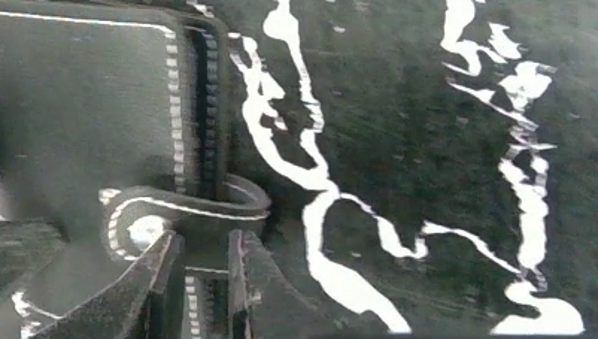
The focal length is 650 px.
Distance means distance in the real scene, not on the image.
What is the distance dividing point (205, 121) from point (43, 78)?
0.151 ft

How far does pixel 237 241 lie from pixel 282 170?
33 millimetres

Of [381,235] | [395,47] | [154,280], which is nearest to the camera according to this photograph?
[154,280]

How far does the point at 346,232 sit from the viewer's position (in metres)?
0.165

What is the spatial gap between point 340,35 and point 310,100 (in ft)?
0.058

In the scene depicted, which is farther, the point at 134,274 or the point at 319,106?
the point at 319,106

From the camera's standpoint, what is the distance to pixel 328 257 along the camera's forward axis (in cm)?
17.1

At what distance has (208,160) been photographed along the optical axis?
0.530ft

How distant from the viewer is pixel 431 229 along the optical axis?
0.508 ft

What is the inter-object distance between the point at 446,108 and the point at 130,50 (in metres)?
0.072

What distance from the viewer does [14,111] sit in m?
0.176

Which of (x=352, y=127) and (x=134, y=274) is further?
(x=352, y=127)

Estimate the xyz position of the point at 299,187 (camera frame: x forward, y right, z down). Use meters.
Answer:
(0.165, 0.000, 0.005)

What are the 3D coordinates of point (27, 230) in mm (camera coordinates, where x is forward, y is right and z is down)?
(174, -76, 17)

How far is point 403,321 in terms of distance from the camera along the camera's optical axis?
0.170 m

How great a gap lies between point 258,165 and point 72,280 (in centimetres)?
8.0

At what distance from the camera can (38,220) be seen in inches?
7.15

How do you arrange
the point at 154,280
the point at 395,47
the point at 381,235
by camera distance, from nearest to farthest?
the point at 154,280
the point at 395,47
the point at 381,235

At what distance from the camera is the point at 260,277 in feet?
0.364

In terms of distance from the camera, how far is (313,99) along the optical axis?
15.2 centimetres

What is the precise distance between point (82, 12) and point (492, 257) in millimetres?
112

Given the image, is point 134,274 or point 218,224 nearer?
point 134,274

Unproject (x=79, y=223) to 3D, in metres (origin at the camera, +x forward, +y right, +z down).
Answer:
(0.185, -0.065, 0.016)
